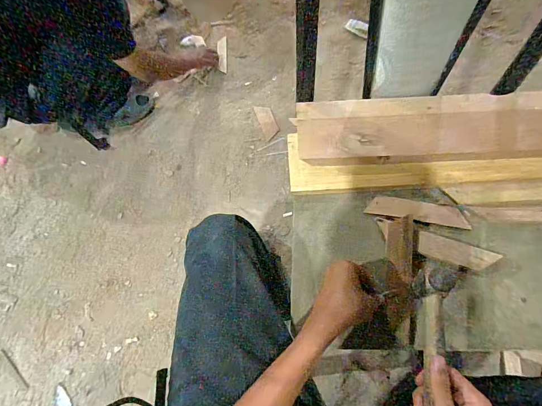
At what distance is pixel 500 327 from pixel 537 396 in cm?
8.5

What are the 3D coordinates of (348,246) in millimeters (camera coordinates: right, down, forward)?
(122, 68, 496)

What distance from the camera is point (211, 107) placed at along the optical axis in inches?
45.04

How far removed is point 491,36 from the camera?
1.688 feet

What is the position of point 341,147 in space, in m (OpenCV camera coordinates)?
(0.114, -0.089, 0.513)

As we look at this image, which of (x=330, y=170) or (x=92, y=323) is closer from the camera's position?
(x=330, y=170)

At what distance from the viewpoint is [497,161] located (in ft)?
1.636

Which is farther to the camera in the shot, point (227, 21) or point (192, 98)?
point (227, 21)

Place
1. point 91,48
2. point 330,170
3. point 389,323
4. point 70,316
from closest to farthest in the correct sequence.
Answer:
1. point 389,323
2. point 330,170
3. point 70,316
4. point 91,48

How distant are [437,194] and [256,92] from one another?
0.821 meters

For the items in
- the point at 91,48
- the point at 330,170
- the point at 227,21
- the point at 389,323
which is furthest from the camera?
the point at 227,21

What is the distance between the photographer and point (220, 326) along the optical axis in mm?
378

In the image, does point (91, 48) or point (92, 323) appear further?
point (91, 48)

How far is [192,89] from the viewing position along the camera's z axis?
1.173 m

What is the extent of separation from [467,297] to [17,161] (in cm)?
130.8

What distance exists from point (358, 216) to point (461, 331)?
215 millimetres

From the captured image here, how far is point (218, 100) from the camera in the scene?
3.788 ft

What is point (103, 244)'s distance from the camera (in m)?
0.954

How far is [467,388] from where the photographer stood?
317 mm

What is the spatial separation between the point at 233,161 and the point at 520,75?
0.752m

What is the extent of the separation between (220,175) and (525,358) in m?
0.954

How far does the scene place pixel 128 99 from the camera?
43.80 inches

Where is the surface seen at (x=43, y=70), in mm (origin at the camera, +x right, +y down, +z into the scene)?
(-637, -370, 910)
